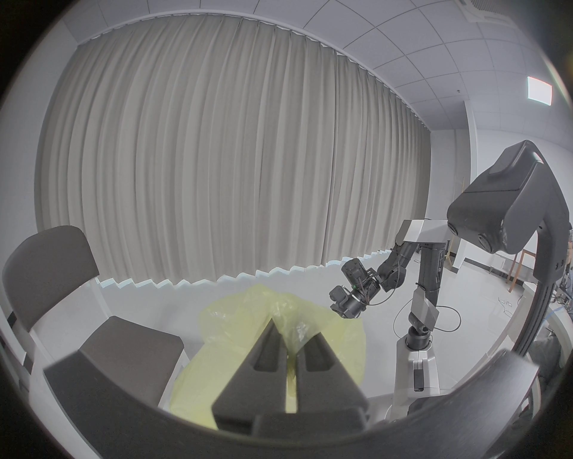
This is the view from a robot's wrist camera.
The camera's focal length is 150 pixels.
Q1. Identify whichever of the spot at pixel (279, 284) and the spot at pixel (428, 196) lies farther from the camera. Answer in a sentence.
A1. The farther one is the spot at pixel (428, 196).

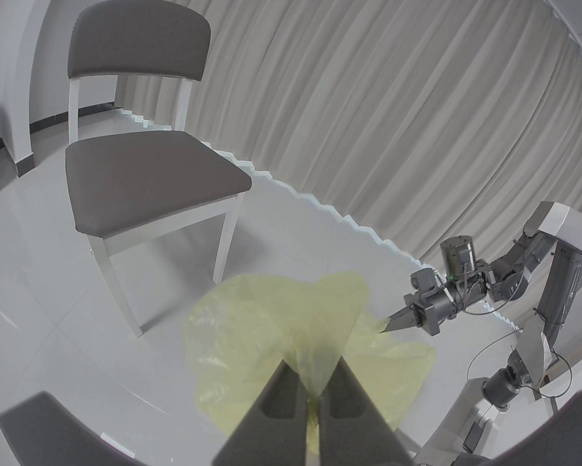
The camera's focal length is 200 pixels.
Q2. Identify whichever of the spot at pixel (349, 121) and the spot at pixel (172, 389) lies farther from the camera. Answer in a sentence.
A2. The farther one is the spot at pixel (349, 121).

